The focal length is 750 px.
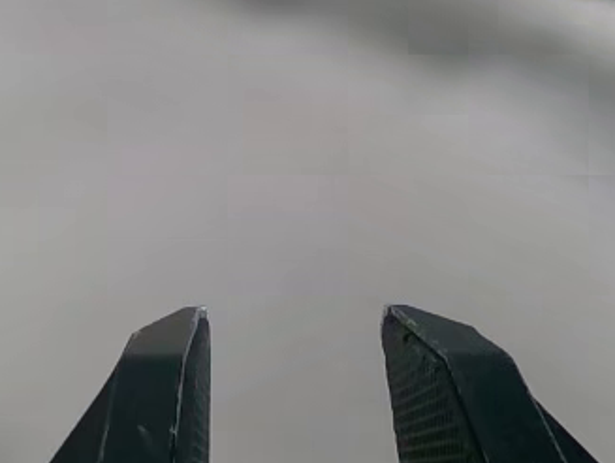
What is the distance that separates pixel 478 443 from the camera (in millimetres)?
69

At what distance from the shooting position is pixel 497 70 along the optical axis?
0.35m

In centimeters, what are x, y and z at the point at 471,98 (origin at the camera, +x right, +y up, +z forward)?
(6.7, 5.5, 32.2)

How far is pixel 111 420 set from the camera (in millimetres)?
69

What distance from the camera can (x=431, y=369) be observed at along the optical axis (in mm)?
82

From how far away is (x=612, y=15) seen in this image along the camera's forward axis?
444mm

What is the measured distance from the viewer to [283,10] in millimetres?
361

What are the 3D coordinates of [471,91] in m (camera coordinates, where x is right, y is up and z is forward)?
(0.069, 0.060, 0.328)

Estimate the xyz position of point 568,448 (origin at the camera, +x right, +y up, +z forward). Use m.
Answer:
(0.024, -0.020, 0.070)

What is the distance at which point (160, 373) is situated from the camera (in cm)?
7.6

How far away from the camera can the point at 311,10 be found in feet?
1.20

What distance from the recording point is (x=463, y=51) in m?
0.36
